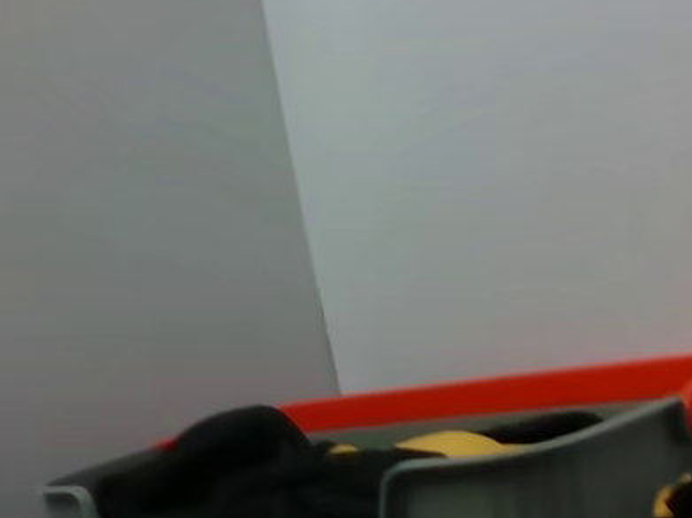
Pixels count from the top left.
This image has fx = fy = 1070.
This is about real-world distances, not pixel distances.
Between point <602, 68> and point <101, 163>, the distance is 36.2 centimetres.
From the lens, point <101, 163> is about 79.0 centimetres away.
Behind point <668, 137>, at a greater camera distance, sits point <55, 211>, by 13.3 centimetres.
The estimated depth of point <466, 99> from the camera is 74.5 centimetres.
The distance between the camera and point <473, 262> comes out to 76.0 centimetres.
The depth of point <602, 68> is 66.2 centimetres.
